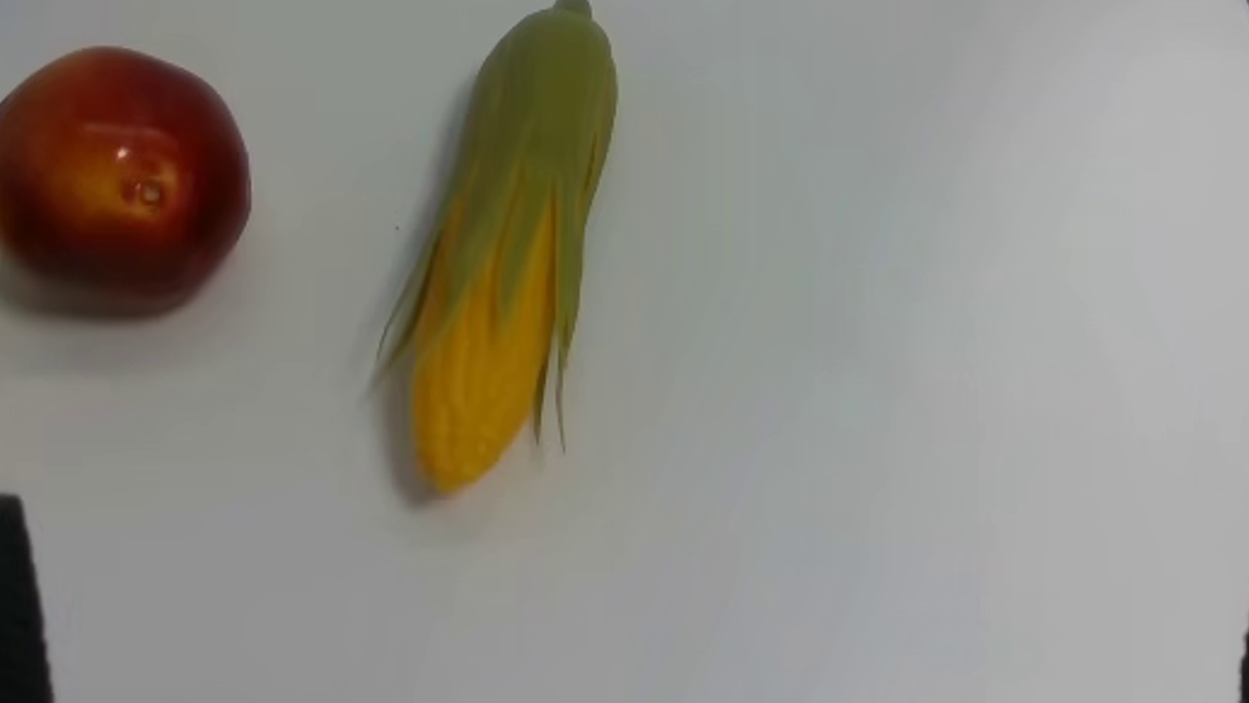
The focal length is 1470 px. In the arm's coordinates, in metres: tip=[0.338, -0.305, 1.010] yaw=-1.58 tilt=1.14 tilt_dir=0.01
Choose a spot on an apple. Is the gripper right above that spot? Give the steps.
Apple: at (112, 182)
Spot straight below the gripper: below the image
Gap right in the image ≈ -0.146 m
Gap up in the image ≈ 0.236 m
Image right, in the arm's axes = (cos(yaw), sin(yaw)) = (cos(-1.58), sin(-1.58)) = (-0.009, -1.000)
Image up, in the arm's axes = (-sin(yaw), cos(yaw)) = (1.000, -0.009)
Move = gap right × image right + gap up × image up = -0.146 × (-0.009, -1.000) + 0.236 × (1.000, -0.009) = (0.237, 0.144) m
Goal = tip + move = (0.338, -0.305) + (0.237, 0.144) = (0.575, -0.161) m
Distance to move = √(0.237² + 0.144²) = 0.277 m
Lined up (within 0.02 m)? 0.277 ≥ 0.02, so no
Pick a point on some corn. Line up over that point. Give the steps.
Corn: at (508, 242)
Spot straight below the gripper: below the image
Gap right in the image ≈ -0.036 m
Gap up in the image ≈ 0.239 m
Image right, in the arm's axes = (cos(yaw), sin(yaw)) = (cos(-1.58), sin(-1.58)) = (-0.009, -1.000)
Image up, in the arm's axes = (-sin(yaw), cos(yaw)) = (1.000, -0.009)
Move = gap right × image right + gap up × image up = -0.036 × (-0.009, -1.000) + 0.239 × (1.000, -0.009) = (0.239, 0.034) m
Goal = tip + move = (0.338, -0.305) + (0.239, 0.034) = (0.577, -0.271) m
Distance to move = √(0.239² + 0.034²) = 0.241 m
Lined up before the move (within 0.02 m)? 0.241 ≥ 0.02, so no
